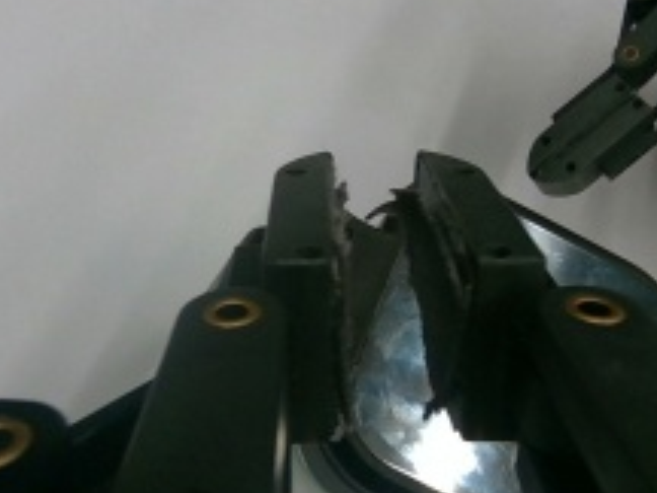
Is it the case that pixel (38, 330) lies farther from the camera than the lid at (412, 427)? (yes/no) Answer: yes
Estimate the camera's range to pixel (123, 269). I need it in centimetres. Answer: 21 cm
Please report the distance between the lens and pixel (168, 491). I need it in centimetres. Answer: 5 cm
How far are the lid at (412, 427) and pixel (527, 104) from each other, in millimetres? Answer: 216 mm
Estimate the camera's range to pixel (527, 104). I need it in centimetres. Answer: 30 cm
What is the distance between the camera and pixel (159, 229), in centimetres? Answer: 22 cm
